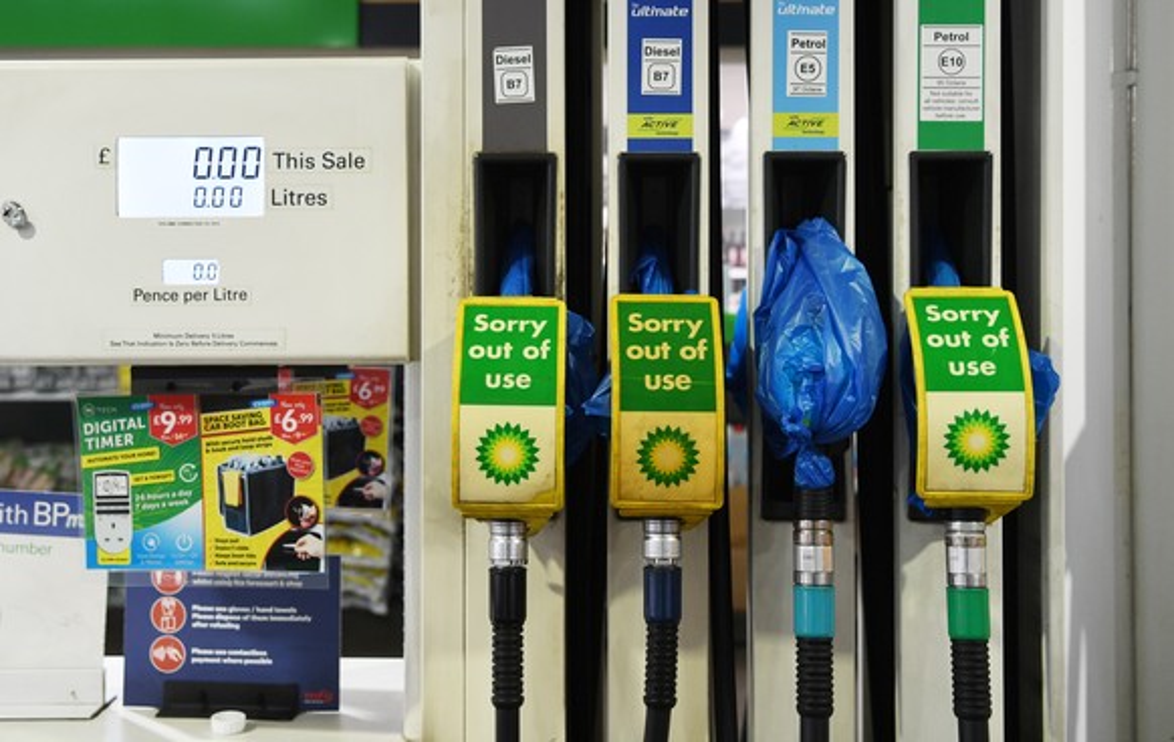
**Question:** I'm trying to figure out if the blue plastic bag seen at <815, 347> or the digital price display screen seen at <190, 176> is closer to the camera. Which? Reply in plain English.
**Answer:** The closer one is the blue plastic bag.

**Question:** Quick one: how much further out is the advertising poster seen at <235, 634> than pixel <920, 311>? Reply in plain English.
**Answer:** 36 centimetres more distance.

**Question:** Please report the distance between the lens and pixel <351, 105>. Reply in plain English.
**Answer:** Approximately 163 centimetres.

